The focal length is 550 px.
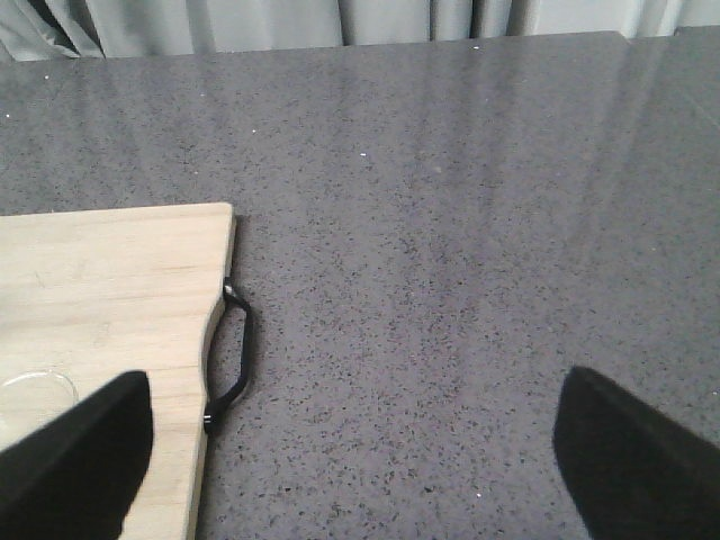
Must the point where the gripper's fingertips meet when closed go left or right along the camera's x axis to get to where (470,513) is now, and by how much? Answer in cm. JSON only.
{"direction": "right", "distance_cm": 5.4}

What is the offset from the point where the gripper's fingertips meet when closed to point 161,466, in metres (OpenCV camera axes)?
(-0.106, 0.076, 0.171)

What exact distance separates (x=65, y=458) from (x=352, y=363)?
276 mm

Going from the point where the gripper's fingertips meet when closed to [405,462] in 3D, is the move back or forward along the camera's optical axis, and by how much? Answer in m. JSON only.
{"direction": "forward", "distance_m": 0.189}

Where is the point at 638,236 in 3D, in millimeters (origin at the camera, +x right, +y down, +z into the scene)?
(216, -17, 437)

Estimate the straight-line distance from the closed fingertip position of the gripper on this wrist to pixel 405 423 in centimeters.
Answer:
21.7

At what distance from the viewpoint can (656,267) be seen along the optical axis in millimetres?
412

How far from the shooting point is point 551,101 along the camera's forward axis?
1.962 feet

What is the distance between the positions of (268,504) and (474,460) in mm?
113

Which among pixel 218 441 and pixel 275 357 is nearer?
pixel 218 441

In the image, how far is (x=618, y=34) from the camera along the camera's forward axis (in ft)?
2.293

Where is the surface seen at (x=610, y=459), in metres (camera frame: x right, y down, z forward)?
(0.043, 0.035, 0.097)

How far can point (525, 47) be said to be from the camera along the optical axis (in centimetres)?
69.9

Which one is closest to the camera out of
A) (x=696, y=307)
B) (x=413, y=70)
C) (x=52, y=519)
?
(x=52, y=519)

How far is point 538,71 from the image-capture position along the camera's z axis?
65.0cm

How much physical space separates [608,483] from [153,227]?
39.3 cm

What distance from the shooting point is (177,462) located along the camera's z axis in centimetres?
29.0

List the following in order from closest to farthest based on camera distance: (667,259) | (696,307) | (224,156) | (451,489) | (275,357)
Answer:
(451,489)
(275,357)
(696,307)
(667,259)
(224,156)

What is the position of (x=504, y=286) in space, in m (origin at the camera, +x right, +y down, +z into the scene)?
(0.102, 0.020, 0.401)

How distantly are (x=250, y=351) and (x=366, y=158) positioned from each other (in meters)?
0.245

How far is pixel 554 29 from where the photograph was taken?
2.267ft

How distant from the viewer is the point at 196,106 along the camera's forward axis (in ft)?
1.983

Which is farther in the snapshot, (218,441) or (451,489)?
(218,441)

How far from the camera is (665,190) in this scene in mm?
479

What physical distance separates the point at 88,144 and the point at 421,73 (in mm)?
371

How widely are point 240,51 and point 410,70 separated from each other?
0.225 metres

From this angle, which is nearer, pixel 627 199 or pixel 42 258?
pixel 42 258
